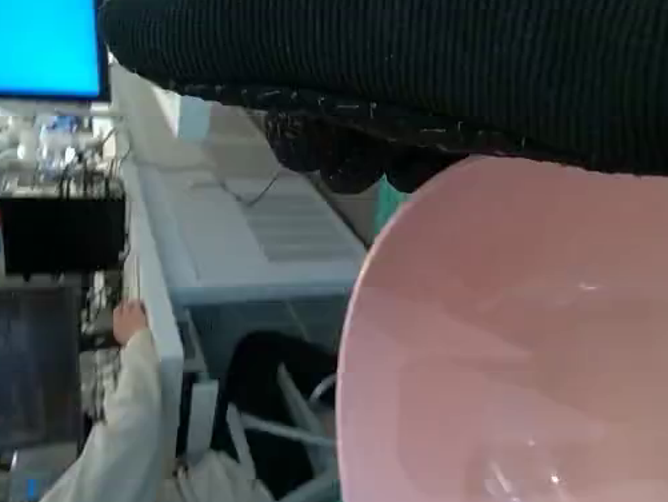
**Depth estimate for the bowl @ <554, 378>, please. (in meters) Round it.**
0.14 meters

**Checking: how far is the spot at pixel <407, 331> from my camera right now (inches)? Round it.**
6 inches

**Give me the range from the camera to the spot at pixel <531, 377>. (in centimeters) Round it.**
14 centimeters

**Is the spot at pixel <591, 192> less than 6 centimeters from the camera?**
nope

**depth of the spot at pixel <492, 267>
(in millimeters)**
130 millimeters

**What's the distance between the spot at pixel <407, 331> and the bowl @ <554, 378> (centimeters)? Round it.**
4 centimeters

